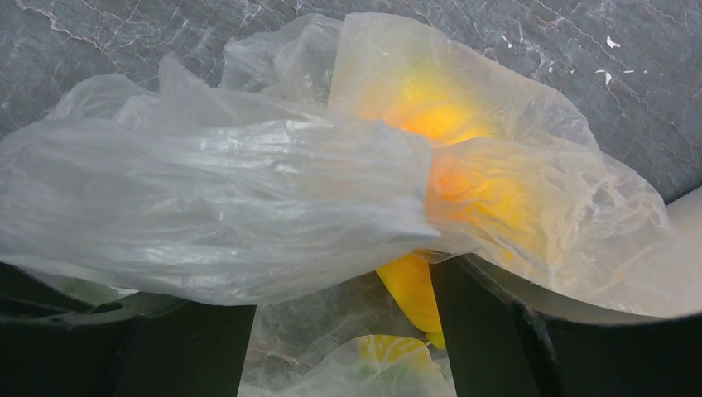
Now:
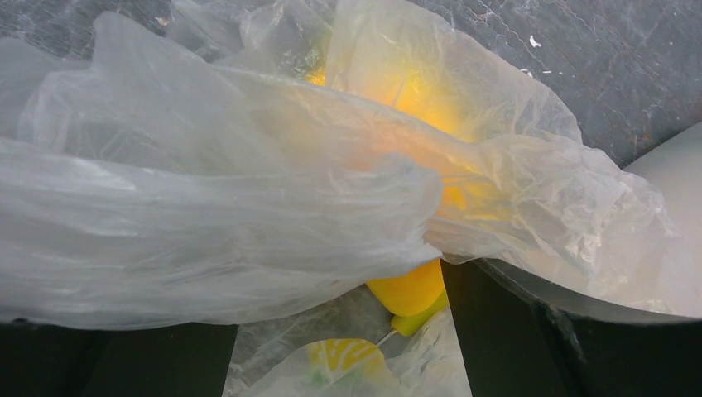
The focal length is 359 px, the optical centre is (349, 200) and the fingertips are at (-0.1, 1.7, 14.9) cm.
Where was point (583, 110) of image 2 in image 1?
[676, 109]
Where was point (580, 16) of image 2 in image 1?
[668, 13]
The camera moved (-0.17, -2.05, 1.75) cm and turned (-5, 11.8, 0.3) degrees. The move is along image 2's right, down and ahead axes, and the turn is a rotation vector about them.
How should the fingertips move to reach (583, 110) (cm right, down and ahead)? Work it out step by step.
Same point in image 1: (676, 109)
Lens distortion: small
With the camera's turn undone = (676, 109) rotated by (5, -11.8, -0.3) degrees = (566, 89)
Shift in y = 89 - 110 = -21 px
Pixels from centre = 89 - 200 = -111 px
Depth = (focal length * move down - pixels from centre * move ahead) / shift = (359 * (-2.05) - (-111) * 1.75) / (-21) = (-735.95 - (-194.25)) / (-21) = -541.7 / (-21) = 25.8 cm
Right of the camera ~ 17.0 cm
Down from the camera ~ -6.5 cm
From the fingertips = (right, down, depth) - fingertips = (17.0, -6.5, 25.8) - (-0.1, 1.7, 14.9) = (17.1, -8.2, 10.9) cm
Between the fingers? no
